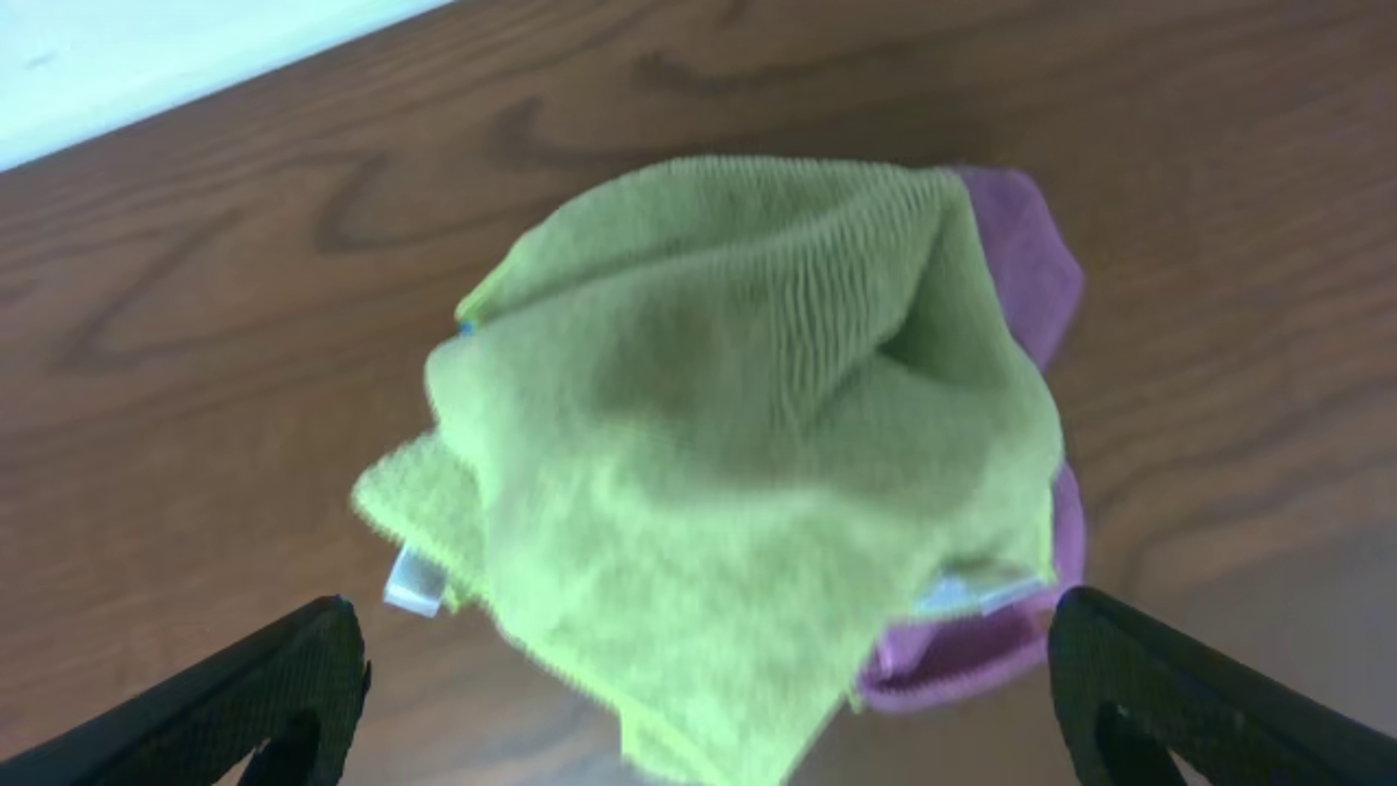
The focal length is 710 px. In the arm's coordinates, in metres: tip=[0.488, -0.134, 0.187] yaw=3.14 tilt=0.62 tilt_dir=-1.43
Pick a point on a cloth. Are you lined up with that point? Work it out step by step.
Cloth: at (745, 439)
Spot straight below the gripper: (727, 590)
Error right in the picture ≈ 0.005 m
Error up in the picture ≈ 0.036 m
Picture right, in the arm's axes = (cos(yaw), sin(yaw)) = (cos(3.14), sin(3.14)) = (-1.000, 0.002)
Picture up, in the arm's axes = (-sin(yaw), cos(yaw)) = (-0.002, -1.000)
Move = error right × picture right + error up × picture up = 0.005 × (-1.000, 0.002) + 0.036 × (-0.002, -1.000) = (-0.005, -0.036) m
New position = tip + move = (0.488, -0.134) + (-0.005, -0.036) = (0.483, -0.170) m
Length of the move = √((-0.005)² + (-0.036)²) = 0.036 m
Lined up (within 0.02 m)? 0.036 ≥ 0.02, so no
